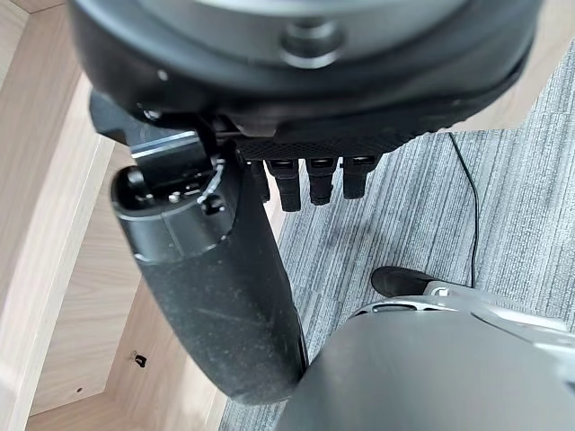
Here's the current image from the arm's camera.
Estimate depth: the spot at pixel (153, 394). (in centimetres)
About 66.9 centimetres.
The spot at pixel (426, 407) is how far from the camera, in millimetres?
About 88 millimetres.
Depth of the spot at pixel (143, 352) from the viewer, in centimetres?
About 70.6 centimetres.
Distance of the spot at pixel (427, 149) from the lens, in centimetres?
About 60.4 centimetres.
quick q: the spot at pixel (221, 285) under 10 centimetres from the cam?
Yep.
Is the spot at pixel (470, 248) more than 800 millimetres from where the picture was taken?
Nope.
